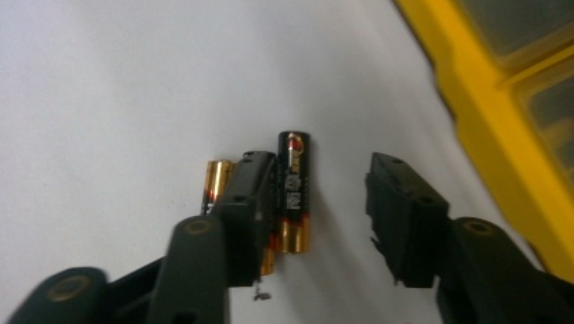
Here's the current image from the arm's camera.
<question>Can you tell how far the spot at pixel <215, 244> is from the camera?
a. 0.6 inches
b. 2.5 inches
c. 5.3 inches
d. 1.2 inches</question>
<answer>b</answer>
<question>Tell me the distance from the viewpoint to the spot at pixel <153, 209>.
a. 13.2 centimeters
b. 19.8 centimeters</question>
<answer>a</answer>
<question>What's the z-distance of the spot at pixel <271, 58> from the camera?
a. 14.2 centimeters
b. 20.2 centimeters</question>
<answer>a</answer>
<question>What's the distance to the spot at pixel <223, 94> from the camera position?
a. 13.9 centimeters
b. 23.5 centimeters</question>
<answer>a</answer>
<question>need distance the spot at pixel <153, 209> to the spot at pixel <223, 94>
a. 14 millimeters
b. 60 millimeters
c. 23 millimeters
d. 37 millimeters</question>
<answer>b</answer>
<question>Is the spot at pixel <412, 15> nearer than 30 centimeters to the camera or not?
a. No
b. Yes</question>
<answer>b</answer>
